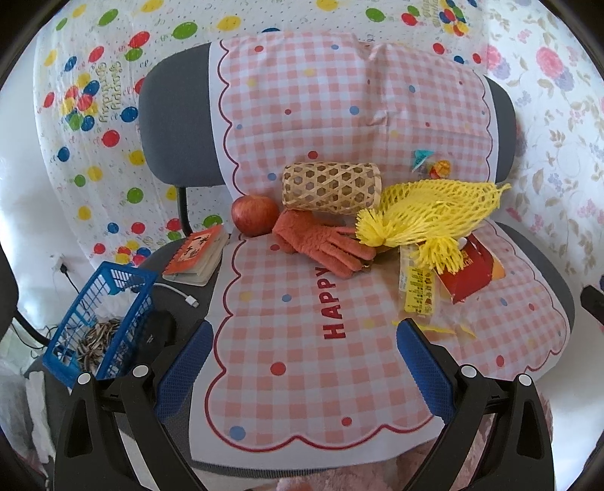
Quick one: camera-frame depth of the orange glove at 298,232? 32.1 centimeters.
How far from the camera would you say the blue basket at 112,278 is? 23.5 centimeters.
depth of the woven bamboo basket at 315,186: 30.3 centimeters.
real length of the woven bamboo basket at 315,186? 13.5 centimeters.
